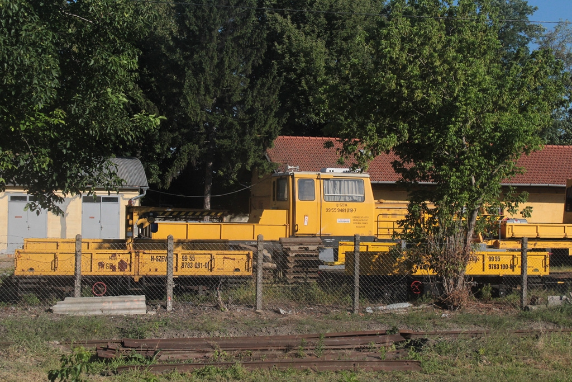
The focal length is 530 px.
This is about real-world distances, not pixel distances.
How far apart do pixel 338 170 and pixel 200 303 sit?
21.0 ft

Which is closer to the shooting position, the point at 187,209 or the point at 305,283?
the point at 305,283

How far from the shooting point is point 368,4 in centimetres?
3103

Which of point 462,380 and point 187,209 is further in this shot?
point 187,209

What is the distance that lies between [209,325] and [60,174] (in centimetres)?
450

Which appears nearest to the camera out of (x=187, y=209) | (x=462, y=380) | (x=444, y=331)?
(x=462, y=380)

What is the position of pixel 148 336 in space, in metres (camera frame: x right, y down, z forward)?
(-2.20, 2.33, 8.45)

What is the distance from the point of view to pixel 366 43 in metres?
12.2

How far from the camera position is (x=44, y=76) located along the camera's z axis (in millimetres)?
8633

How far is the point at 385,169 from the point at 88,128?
16.7 meters

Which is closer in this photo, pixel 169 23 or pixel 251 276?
pixel 251 276

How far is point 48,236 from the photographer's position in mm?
21828

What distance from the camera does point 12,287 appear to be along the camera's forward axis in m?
11.5

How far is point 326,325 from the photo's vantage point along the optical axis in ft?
30.1

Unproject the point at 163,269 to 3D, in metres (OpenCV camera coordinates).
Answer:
(-2.59, 1.67, 11.17)

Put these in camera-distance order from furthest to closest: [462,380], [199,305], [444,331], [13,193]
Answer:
[13,193], [199,305], [444,331], [462,380]

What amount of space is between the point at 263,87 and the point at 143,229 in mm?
11889

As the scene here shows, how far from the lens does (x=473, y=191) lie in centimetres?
1021

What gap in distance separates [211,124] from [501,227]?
43.7 feet

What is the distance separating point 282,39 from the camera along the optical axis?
28.3 meters

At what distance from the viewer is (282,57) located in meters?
28.5

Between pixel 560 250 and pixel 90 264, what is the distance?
46.1ft

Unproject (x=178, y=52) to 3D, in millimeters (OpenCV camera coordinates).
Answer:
(-4694, -6023, 23000)
